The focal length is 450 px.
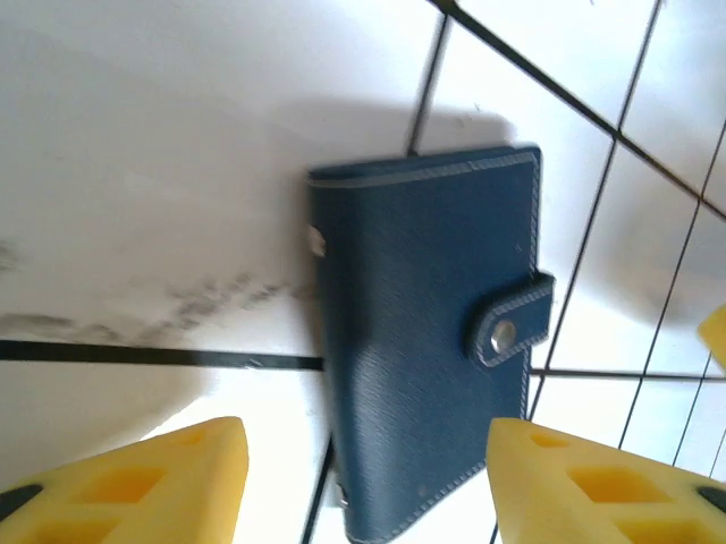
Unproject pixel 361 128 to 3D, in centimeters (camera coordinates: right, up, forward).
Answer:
(0.0, 3.6, 11.1)

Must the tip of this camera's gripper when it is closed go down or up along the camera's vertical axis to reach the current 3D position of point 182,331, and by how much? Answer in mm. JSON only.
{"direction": "up", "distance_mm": 22}

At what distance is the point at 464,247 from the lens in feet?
0.389

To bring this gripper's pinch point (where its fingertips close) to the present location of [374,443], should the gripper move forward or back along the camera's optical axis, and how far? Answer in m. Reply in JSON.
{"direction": "forward", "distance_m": 0.022}

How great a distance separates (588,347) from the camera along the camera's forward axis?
202 mm

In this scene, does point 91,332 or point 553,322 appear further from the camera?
point 553,322

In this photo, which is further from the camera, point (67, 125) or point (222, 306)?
point (222, 306)

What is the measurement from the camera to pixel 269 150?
0.099 m

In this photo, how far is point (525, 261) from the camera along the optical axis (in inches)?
5.37

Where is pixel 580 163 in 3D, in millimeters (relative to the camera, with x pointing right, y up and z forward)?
(82, 42, 167)

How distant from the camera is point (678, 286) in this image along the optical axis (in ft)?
0.808

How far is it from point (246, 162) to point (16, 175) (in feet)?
0.134

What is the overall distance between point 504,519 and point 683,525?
34 millimetres

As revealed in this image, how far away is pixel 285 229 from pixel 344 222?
1.7 centimetres

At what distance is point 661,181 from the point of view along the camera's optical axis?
8.18 inches

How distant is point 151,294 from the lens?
92 mm

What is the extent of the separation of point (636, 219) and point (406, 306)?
0.149 m

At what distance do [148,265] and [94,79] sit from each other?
3.5 centimetres

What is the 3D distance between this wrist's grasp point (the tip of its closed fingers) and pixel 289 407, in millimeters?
31

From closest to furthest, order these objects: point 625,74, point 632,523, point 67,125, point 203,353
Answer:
1. point 632,523
2. point 67,125
3. point 203,353
4. point 625,74

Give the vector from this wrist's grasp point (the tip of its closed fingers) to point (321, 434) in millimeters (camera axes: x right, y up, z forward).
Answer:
(-12, -11, 32)

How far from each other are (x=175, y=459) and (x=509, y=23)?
141mm

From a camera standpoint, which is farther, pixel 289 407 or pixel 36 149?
pixel 289 407

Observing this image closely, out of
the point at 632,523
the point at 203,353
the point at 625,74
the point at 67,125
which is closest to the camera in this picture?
the point at 632,523

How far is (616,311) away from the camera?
21.0 centimetres

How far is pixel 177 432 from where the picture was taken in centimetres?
8.1

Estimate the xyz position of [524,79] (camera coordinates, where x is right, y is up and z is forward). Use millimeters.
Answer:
(51, 61, 140)
